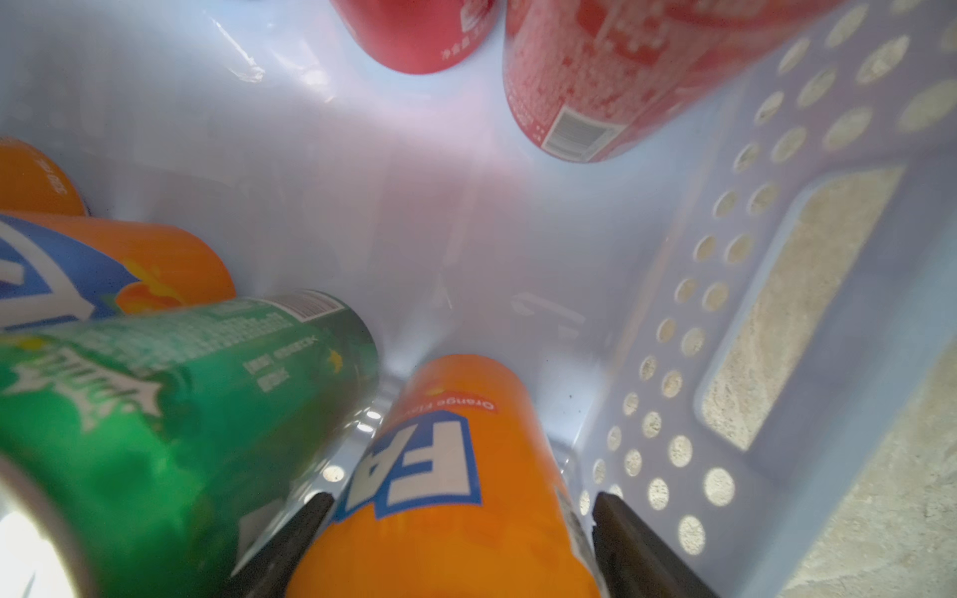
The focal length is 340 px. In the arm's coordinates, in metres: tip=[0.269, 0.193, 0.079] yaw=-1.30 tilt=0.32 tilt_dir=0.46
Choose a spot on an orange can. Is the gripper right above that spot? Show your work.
Orange can: at (453, 518)
Where the gripper would land: (474, 409)
Error right in the image ≈ -0.001 m
Error up in the image ≈ 0.023 m (as if seen from straight overhead; perspective puts the point's pixel below the landing spot)
Image right, in the arm's axes = (cos(yaw), sin(yaw)) = (cos(-1.30), sin(-1.30)) = (0.267, -0.964)
Image up, in the arm's axes = (-sin(yaw), cos(yaw)) = (0.964, 0.267)
Move = error right × image right + error up × image up = -0.001 × (0.267, -0.964) + 0.023 × (0.964, 0.267) = (0.022, 0.007) m
Target = tip + move = (0.269, 0.193) + (0.022, 0.007) = (0.291, 0.200) m
Length of the move = √(0.022² + 0.007²) = 0.023 m
Lined up (within 0.02 m)? 0.023 ≥ 0.02, so no
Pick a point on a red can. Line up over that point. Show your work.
Red can: at (609, 65)
Where the gripper would land: (474, 409)
Error right in the image ≈ 0.028 m
Error up in the image ≈ 0.100 m
Image right, in the arm's axes = (cos(yaw), sin(yaw)) = (cos(-1.30), sin(-1.30)) = (0.267, -0.964)
Image up, in the arm's axes = (-sin(yaw), cos(yaw)) = (0.964, 0.267)
Move = error right × image right + error up × image up = 0.028 × (0.267, -0.964) + 0.100 × (0.964, 0.267) = (0.104, 0.000) m
Target = tip + move = (0.269, 0.193) + (0.104, 0.000) = (0.373, 0.193) m
Length of the move = √(0.104² + 0.000²) = 0.104 m
Lined up to begin with (within 0.02 m)? 0.104 ≥ 0.02, so no
